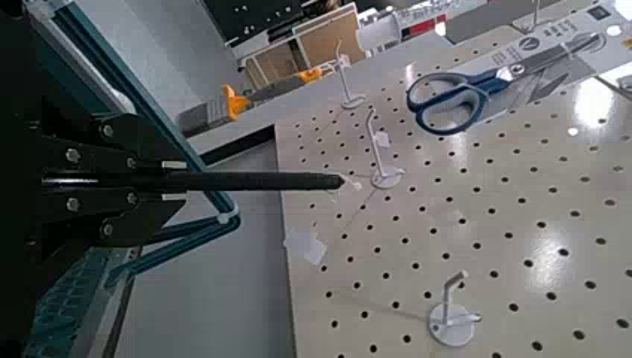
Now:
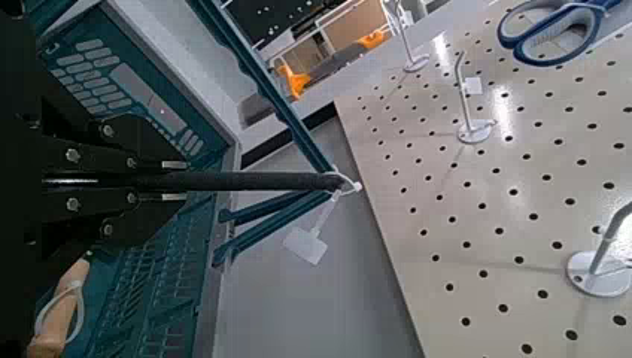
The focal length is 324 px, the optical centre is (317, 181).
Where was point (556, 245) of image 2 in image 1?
[427, 295]
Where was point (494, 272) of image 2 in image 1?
[373, 314]
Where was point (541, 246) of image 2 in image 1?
[416, 295]
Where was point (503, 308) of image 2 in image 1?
[373, 348]
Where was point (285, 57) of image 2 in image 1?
[258, 58]
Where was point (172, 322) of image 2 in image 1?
[49, 343]
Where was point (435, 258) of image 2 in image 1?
[328, 295]
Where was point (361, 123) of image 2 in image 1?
[293, 151]
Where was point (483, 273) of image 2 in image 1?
[364, 314]
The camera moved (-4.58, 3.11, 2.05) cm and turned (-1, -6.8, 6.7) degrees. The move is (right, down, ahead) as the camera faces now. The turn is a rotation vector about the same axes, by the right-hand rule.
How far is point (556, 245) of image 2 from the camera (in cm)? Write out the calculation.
Same point in image 1: (427, 295)
Lens distortion: small
Corrected for the turn = (427, 295) rotated by (1, 6.8, -6.7) degrees = (484, 278)
Disparity in x = 484 - 556 = -72 px
Pixels from centre = 484 - 317 = 167 px
Depth = (focal length * move right - pixels from centre * move ahead) / disparity = (324 * (-4.58) - 167 * 2.05) / (-72) = (-1483.92 - 342.35) / (-72) = -1826.27 / (-72) = 25.4 cm
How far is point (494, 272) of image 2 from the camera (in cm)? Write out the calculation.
Same point in image 1: (373, 314)
Lens distortion: small
Corrected for the turn = (373, 314) rotated by (1, 6.8, -6.7) degrees = (428, 302)
Disparity in x = 428 - 494 = -66 px
Pixels from centre = 428 - 317 = 111 px
Depth = (focal length * move right - pixels from centre * move ahead) / disparity = (324 * (-4.58) - 111 * 2.05) / (-66) = (-1483.92 - 227.55) / (-66) = -1711.47 / (-66) = 25.9 cm
